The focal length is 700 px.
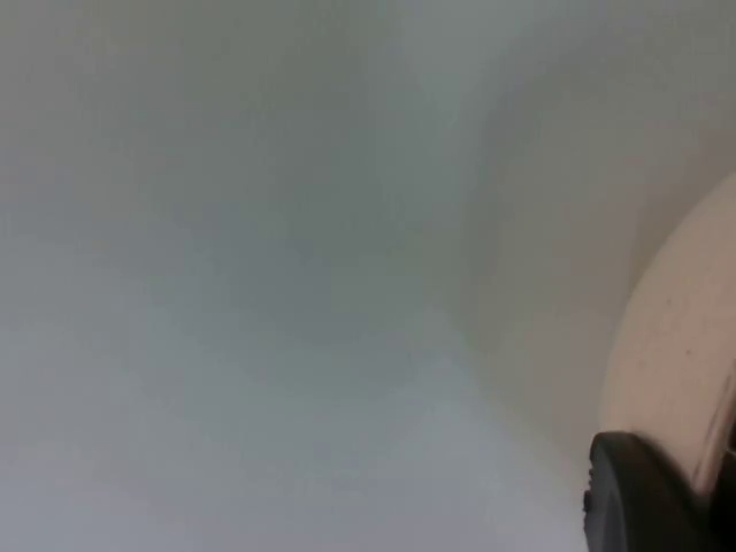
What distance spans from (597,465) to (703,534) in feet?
0.105

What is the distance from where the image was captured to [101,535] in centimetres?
19.4

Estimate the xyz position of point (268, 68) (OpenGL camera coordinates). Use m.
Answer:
(-0.025, 0.054, -0.173)

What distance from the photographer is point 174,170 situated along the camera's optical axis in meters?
0.177

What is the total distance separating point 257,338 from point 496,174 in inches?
2.95

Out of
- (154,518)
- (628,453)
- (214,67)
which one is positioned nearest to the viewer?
(628,453)

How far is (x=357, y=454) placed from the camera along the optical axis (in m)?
0.191

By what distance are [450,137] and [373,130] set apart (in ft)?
0.064

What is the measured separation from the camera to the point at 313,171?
178 millimetres

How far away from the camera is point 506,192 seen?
0.589 feet

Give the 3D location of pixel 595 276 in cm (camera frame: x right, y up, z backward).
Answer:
(5.8, 0.3, -18.3)

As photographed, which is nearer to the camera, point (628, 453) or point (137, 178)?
point (628, 453)

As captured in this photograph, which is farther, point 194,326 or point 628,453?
point 194,326

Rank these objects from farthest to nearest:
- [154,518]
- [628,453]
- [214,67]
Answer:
[154,518], [214,67], [628,453]

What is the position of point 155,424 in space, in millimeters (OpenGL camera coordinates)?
(-58, -36, -189)

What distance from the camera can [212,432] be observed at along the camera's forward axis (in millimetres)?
189

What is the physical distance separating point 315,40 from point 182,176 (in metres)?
0.047

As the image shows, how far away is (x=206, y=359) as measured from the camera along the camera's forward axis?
0.186 meters

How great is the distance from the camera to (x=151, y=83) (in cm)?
17.3

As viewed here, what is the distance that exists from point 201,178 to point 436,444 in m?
0.093

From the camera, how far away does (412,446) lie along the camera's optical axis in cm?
19.1

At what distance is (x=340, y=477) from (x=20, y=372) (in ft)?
0.290
